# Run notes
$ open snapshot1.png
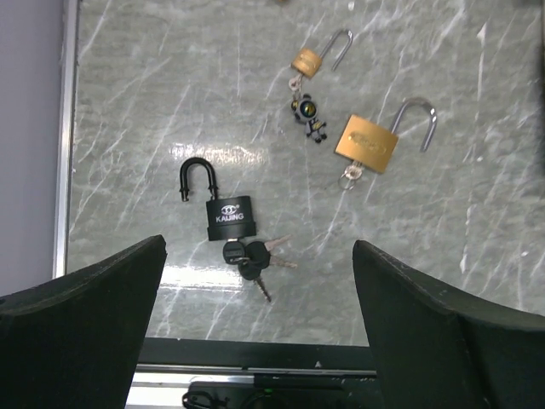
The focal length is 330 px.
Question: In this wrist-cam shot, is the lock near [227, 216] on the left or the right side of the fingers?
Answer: left

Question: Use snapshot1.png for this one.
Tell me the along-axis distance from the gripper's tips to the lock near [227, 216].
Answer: around 15.5 cm

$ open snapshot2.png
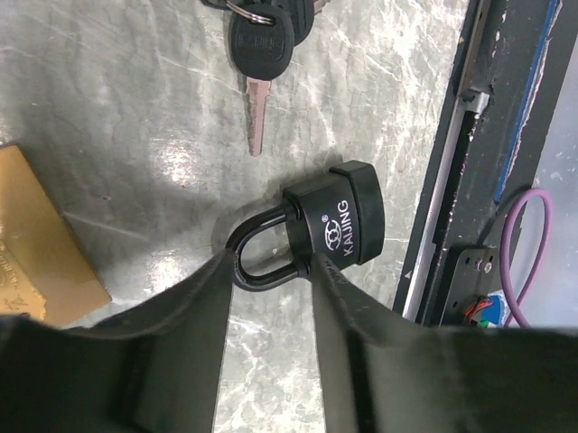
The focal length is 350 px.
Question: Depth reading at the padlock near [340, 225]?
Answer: around 18.1 cm

